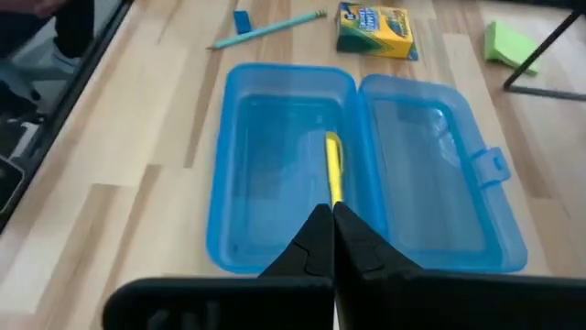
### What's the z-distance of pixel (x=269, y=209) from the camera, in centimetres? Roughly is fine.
about 28 cm

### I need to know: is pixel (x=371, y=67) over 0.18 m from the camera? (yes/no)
yes

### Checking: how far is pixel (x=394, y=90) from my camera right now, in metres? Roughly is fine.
about 0.36 m

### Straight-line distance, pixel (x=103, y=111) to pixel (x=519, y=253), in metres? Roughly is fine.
about 0.44 m

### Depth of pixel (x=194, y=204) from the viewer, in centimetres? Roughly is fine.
about 28 cm

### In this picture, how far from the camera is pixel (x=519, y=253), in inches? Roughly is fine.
about 11 in

